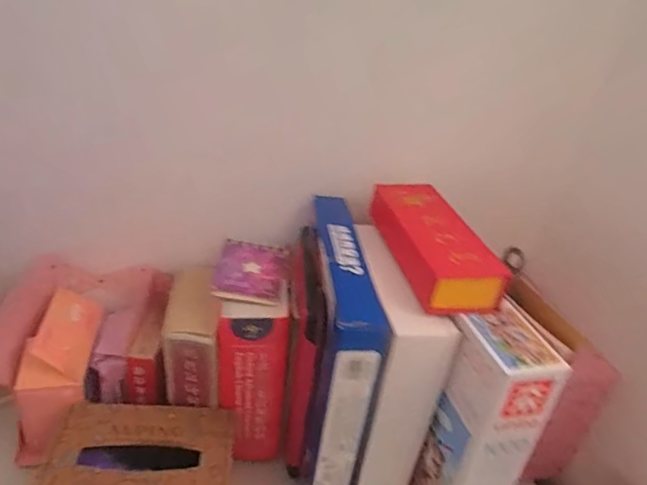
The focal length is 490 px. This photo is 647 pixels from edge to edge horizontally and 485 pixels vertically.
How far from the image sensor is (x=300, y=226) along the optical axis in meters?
0.628

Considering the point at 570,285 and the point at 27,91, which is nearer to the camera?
the point at 27,91

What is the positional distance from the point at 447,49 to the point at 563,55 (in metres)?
0.118

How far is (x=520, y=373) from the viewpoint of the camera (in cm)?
39.9

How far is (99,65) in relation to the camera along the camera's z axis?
1.326 feet

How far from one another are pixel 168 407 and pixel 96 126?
31.5 centimetres

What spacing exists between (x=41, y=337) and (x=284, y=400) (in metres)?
0.281

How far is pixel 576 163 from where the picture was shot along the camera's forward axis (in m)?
0.552

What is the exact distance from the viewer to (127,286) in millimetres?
623

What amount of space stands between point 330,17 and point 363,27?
0.116ft

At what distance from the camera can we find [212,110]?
1.567 feet

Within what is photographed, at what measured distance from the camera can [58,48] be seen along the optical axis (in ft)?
1.246

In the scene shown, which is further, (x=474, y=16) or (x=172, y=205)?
(x=172, y=205)

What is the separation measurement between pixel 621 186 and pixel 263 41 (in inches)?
16.25

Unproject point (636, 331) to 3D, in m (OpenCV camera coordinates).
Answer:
(0.336, 0.094, 0.560)

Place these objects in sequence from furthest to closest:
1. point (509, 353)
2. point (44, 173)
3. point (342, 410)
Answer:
1. point (44, 173)
2. point (342, 410)
3. point (509, 353)

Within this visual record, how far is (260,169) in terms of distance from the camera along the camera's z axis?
561mm

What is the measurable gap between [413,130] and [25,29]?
0.381 meters

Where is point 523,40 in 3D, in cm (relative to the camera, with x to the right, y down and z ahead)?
(19.0, -19.5, 46.8)

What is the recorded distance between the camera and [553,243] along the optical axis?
1.944 ft

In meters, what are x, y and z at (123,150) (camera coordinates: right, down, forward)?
(-0.215, -0.099, 0.504)

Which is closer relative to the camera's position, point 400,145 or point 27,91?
point 27,91

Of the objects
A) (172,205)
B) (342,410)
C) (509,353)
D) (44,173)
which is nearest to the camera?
(509,353)
